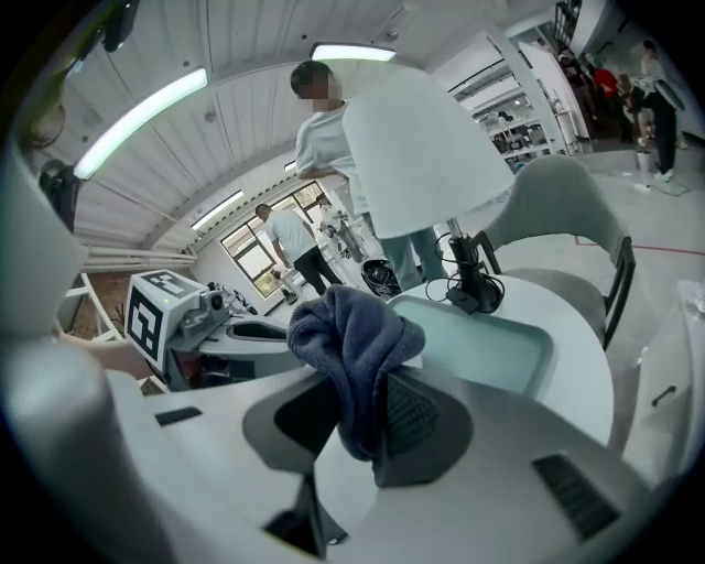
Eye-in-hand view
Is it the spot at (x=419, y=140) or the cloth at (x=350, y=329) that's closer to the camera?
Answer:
cloth at (x=350, y=329)
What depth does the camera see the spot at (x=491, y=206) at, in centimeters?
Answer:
200.2
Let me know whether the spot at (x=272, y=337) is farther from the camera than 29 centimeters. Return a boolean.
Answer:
False
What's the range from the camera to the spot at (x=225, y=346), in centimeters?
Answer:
11.4
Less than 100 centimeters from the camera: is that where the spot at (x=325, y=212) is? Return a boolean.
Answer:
False
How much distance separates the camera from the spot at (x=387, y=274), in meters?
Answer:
1.724
